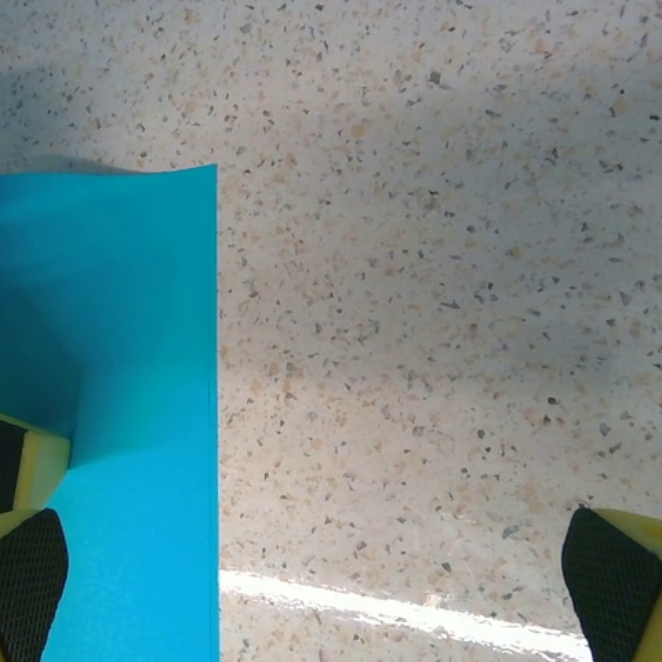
### Sighting down the gripper, is the blue paper at pixel x=105, y=258 within 4 centimeters of that line?
no

### How much distance separates the camera from the blue paper at pixel x=105, y=258? Answer in centimeters. Digits only.
21.0

